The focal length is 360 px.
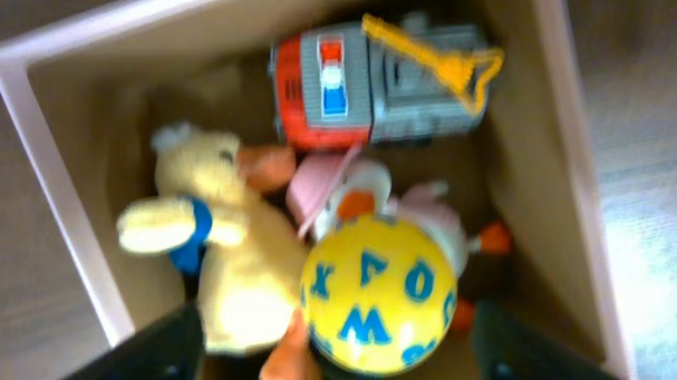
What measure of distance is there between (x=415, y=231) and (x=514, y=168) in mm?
70

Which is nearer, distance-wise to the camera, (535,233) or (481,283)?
(535,233)

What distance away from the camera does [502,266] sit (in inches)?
8.97

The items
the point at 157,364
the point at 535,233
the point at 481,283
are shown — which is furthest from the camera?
the point at 481,283

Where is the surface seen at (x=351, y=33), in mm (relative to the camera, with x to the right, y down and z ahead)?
(5, -64, 149)

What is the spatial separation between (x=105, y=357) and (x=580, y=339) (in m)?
0.186

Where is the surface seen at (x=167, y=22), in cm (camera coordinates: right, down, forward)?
(-6.3, -6.2, 13.3)

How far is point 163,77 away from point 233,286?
122 millimetres

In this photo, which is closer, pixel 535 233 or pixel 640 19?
pixel 535 233

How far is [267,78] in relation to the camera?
0.218 m

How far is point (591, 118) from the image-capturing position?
22.4 centimetres

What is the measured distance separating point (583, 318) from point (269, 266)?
0.141 meters

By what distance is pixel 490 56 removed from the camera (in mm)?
145

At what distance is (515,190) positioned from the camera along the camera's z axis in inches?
7.26

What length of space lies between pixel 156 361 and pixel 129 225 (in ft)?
0.299

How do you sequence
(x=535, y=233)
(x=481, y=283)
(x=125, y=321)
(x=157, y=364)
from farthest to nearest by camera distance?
(x=481, y=283) → (x=535, y=233) → (x=125, y=321) → (x=157, y=364)

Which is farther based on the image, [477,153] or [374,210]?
[477,153]

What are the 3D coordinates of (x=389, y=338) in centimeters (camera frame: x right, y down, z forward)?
(1.8, 5.3, 12.7)

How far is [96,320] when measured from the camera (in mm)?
241

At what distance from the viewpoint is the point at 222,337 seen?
0.170 metres

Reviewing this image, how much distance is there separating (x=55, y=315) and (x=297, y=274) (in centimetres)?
18.9

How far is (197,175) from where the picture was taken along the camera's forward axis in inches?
6.87

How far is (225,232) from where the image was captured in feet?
0.557
